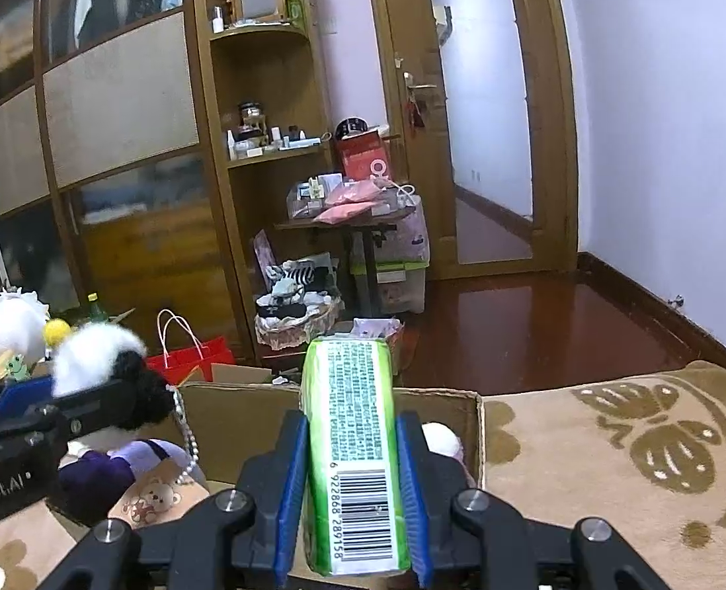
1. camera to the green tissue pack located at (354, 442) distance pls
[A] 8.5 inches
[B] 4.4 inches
B
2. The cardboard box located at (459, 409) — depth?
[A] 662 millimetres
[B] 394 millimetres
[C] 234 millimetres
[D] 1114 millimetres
C
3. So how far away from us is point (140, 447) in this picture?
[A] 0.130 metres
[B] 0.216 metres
B
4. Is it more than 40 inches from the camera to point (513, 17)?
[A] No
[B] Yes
B
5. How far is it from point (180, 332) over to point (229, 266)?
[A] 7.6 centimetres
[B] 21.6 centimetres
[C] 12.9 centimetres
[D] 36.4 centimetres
D
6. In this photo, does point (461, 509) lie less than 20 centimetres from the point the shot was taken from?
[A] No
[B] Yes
B
